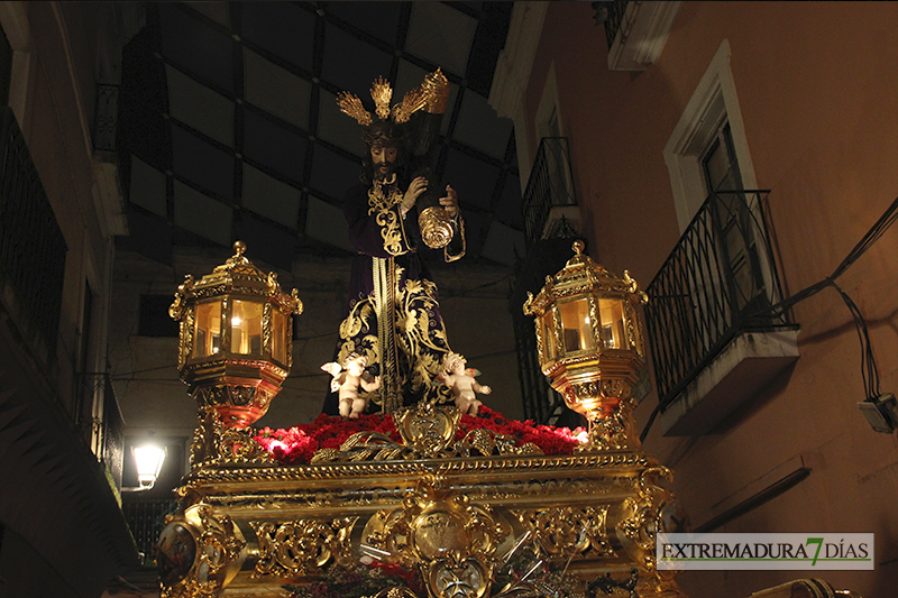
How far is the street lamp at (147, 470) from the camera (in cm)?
780.1
